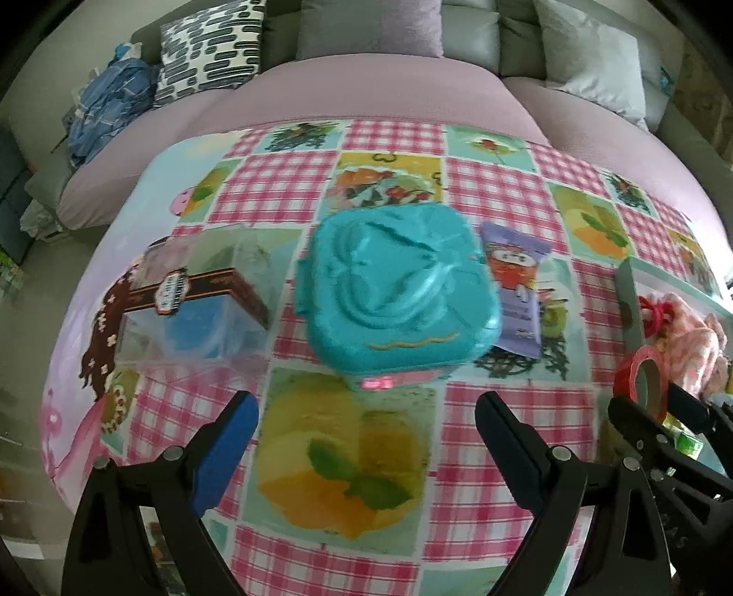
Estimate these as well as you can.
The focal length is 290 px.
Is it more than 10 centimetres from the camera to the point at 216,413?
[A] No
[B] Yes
[B] Yes
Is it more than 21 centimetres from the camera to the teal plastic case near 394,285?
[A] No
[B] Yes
[A] No
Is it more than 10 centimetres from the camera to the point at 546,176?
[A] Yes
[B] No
[A] Yes
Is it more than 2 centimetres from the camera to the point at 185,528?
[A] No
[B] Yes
[B] Yes
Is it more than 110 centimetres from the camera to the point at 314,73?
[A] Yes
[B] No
[B] No
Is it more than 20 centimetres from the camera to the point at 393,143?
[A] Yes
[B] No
[A] Yes
